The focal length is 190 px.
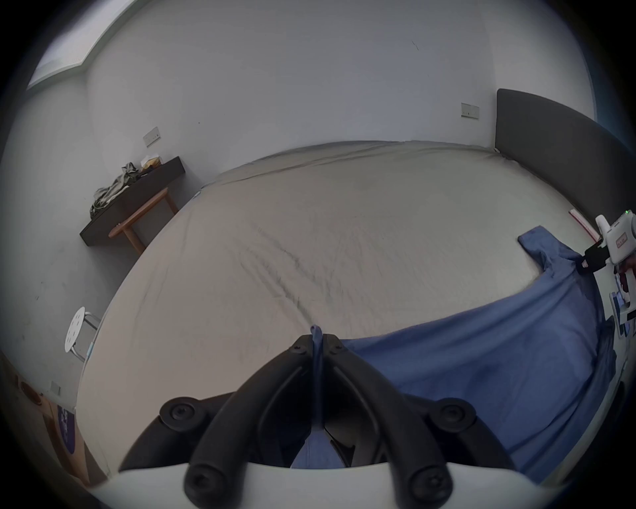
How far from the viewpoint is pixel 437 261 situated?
0.282 m

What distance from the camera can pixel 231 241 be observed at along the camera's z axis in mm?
429

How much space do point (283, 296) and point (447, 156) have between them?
0.934 meters

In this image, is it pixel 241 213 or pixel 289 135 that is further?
pixel 289 135

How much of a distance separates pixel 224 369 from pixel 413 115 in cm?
137.0

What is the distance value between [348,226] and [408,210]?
0.155m

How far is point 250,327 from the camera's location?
9.97 inches

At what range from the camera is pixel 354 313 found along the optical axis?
0.810 ft

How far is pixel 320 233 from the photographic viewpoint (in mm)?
389

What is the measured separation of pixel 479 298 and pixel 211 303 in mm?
449

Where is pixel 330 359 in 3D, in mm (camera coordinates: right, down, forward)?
(6, 50, 81)

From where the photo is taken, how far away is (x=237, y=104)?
79.4 centimetres

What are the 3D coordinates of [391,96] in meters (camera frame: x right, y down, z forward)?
(0.415, -0.908, 0.768)

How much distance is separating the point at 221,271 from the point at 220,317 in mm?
114

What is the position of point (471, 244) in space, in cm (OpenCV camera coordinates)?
(30.2, -2.2, 29.2)

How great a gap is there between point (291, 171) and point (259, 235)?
1.442 feet

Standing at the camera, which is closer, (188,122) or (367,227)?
(367,227)

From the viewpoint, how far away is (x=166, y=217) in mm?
1214

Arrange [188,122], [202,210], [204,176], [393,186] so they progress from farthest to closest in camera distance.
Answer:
1. [204,176]
2. [188,122]
3. [202,210]
4. [393,186]

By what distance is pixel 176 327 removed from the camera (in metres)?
0.266

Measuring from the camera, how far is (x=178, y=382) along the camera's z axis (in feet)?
0.624

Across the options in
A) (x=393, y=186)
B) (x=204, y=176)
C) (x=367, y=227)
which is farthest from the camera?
(x=204, y=176)

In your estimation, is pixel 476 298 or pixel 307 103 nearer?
pixel 476 298
